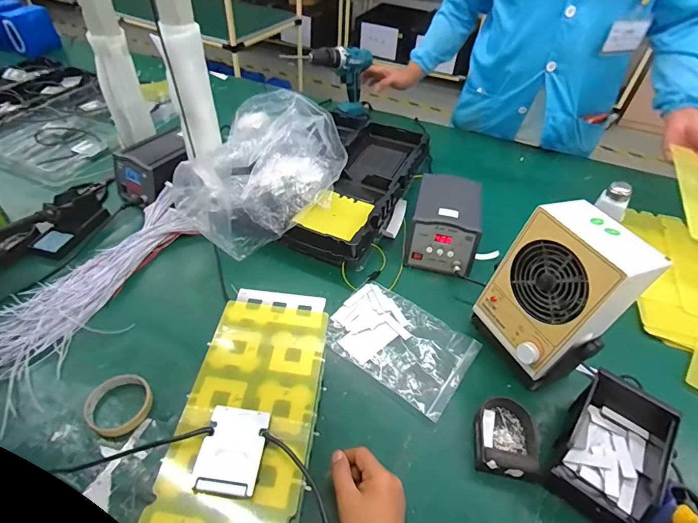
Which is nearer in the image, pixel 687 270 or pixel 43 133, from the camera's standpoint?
pixel 687 270

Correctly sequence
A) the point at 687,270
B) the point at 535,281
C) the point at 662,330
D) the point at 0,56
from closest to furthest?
1. the point at 535,281
2. the point at 662,330
3. the point at 687,270
4. the point at 0,56

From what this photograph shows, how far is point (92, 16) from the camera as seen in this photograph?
78.7cm

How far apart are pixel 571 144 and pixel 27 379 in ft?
4.15

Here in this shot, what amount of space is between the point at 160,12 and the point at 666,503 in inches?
39.34

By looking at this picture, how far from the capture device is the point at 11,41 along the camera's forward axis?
1.37 metres

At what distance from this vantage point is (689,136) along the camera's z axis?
86.4 cm

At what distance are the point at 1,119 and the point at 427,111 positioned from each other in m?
2.22

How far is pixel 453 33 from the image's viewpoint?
1090mm

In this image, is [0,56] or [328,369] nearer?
[328,369]

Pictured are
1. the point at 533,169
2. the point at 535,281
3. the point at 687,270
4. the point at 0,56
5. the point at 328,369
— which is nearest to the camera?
the point at 535,281

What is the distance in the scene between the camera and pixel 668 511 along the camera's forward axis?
18.46 inches

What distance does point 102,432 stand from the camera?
1.690ft

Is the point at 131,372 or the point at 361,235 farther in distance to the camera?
the point at 361,235

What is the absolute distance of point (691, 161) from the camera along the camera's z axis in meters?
0.84

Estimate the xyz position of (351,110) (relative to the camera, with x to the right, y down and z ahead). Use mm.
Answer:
(6, -436, 1167)

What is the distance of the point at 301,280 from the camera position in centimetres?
76.3

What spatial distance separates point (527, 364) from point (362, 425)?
0.810ft

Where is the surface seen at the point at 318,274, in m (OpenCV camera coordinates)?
(-0.059, 0.026, 0.766)

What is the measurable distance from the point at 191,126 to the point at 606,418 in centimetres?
83.7

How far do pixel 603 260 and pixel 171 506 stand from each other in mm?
529

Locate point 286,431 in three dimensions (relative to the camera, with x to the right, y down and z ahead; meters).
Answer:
(-0.066, 0.178, 0.420)

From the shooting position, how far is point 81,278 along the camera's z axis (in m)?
0.68
